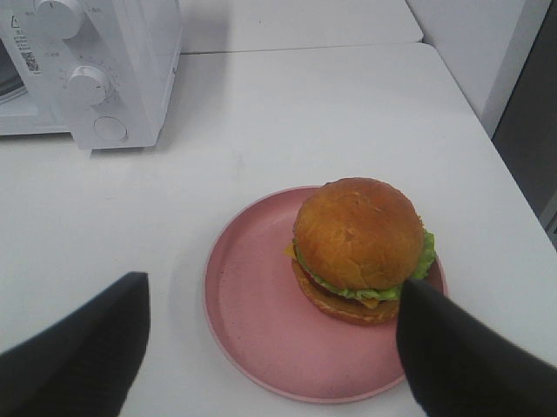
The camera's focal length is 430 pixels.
How far does the pink plate located at 253,322 lie from the point of view of this shot?
35.8 cm
Say the depth of the burger located at 359,248.
30.4 cm
depth of point 379,221
30.9 cm
How far do you reckon the burger located at 359,248 is from point 372,356?
9.3 cm
Distance of point 197,161 relative to the pink plate located at 253,322?
22.6 cm
For this image, determine the depth of point 372,356.
33.4 cm
For point 408,339 and point 235,65, which is farther from the camera?
point 235,65
